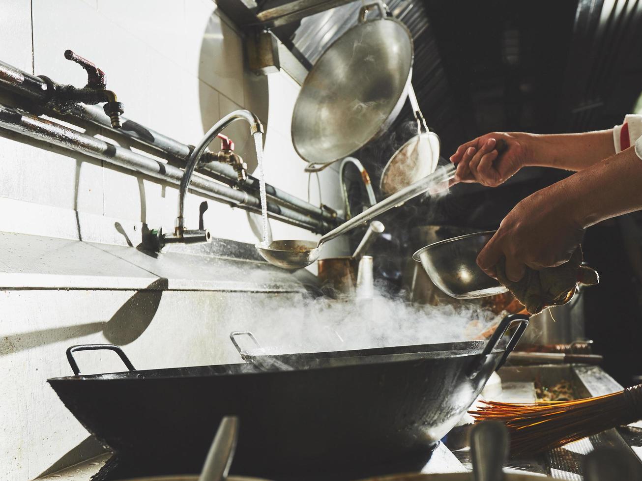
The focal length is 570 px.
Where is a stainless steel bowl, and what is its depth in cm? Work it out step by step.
Location: (458, 267)
Endpoints: (423, 247), (505, 292)
Size in the image = √((505 − 423)² + (292 − 247)²) = 94 px
Physical size ≈ 12.5 cm
Depth = focal length × physical size ÷ size in the image = 570 × 12.5 ÷ 94 = 75.8 cm
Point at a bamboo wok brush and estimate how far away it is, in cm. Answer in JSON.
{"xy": [577, 415], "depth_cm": 62.7}
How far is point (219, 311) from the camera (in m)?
1.04
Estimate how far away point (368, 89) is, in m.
1.51
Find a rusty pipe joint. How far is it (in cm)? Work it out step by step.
Location: (85, 92)
Endpoints: (41, 75), (124, 108)
Size in the image = √((124 − 41)² + (108 − 75)²) = 89 px
Physical size ≈ 12.5 cm
Depth = focal length × physical size ÷ size in the image = 570 × 12.5 ÷ 89 = 80.1 cm
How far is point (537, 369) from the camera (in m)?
1.31
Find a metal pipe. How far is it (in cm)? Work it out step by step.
Location: (184, 151)
Endpoints: (75, 108), (337, 220)
Size in the image = √((337 − 75)² + (220 − 108)²) = 285 px
Physical size ≈ 55.2 cm
Depth = focal length × physical size ÷ size in the image = 570 × 55.2 ÷ 285 = 110.4 cm
